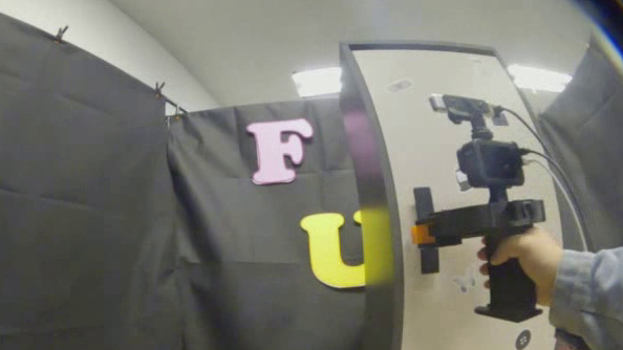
depth of the surface at (237,147)
Options: 1.44m | 2.94m
1.44m
Distance of the surface at (40,246) from the lens?
Options: 0.59m | 0.40m
0.59m
What's the camera depth reading for the surface at (133,57)?
Options: 1.85m | 0.90m
1.85m
Is the surface at (219,55) nearer to the point the photo was taken from than the surface at (67,333)?
Options: No | Yes
No
Tell me how far it is between the surface at (219,55) and the surface at (40,246).
Options: 2.62m | 4.90m
2.62m
how far is the surface at (445,297) from the surface at (67,333) in real life
Options: 0.43m | 0.22m | 1.75m | 0.87m
0.87m
Find which of the surface at (146,151) and the surface at (445,297) lies farther from the camera.
Options: the surface at (146,151) | the surface at (445,297)
the surface at (146,151)
